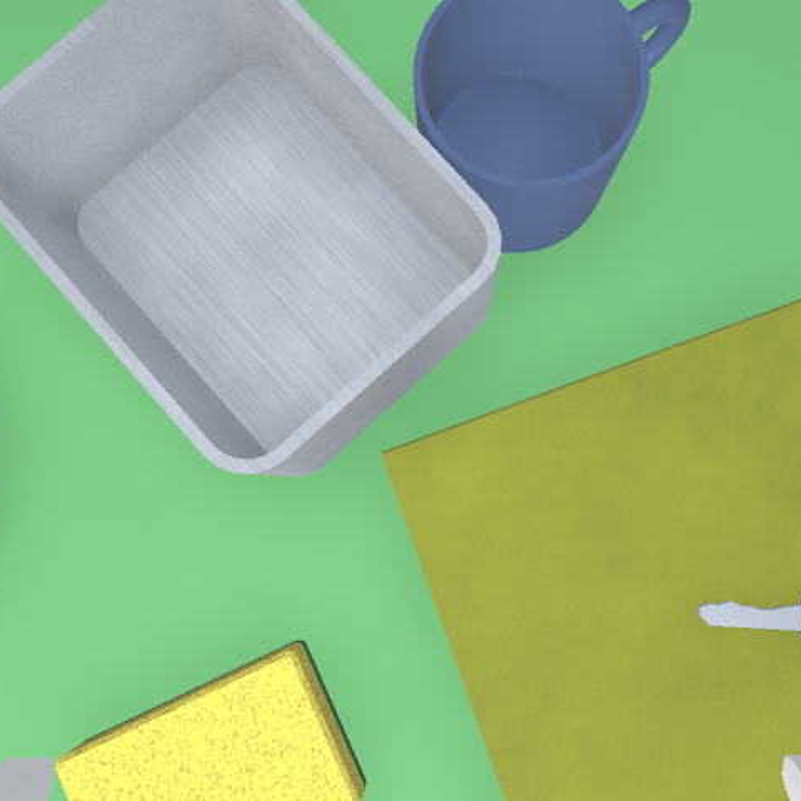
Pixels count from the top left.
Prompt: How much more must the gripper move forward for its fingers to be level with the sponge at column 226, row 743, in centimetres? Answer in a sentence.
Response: For the fingertips to be even with the sponge at column 226, row 743, the arm must advance 18.5 centimetres.

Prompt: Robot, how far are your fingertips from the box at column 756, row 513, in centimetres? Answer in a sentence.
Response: Distance from the claw tips to the box at column 756, row 513 is estimated at 18.2 centimetres.

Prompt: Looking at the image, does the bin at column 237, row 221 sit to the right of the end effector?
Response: Nope.

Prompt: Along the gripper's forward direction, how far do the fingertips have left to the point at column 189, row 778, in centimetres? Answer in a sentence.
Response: To be level with the point at column 189, row 778, the gripper must still advance 18.1 centimetres.

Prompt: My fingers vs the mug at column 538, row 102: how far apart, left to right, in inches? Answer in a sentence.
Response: Measured left/right from the fingertips, the mug at column 538, row 102 sits 2.0 inches right.

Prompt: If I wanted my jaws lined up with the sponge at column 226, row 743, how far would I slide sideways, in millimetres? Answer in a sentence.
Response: The side offset from the fingertips to the sponge at column 226, row 743 works out to 79 millimetres left.

